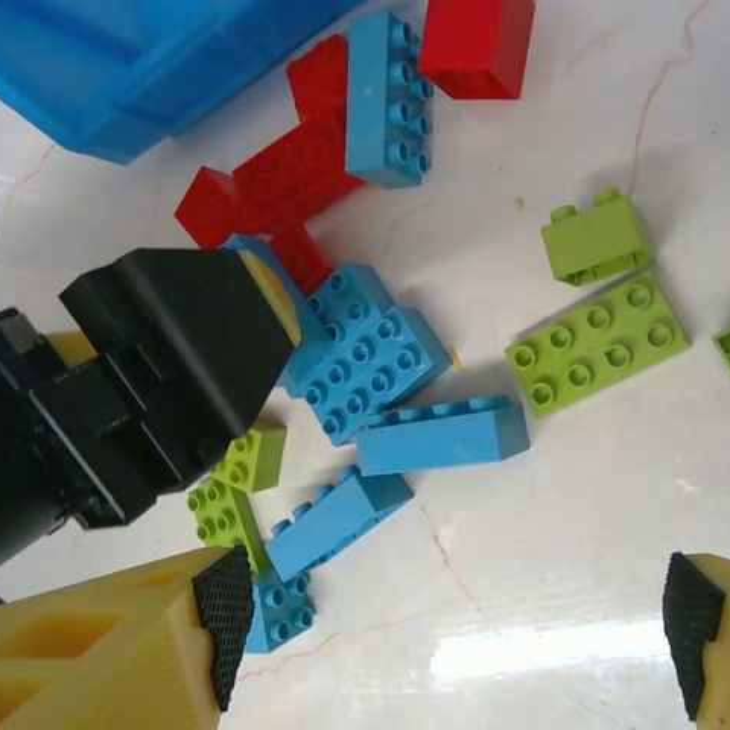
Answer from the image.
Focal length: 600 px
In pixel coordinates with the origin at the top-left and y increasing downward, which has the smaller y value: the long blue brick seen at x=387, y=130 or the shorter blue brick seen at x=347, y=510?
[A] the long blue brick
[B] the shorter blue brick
[A] the long blue brick

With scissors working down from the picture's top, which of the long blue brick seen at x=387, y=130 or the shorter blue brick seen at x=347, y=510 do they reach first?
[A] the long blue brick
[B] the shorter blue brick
[A] the long blue brick

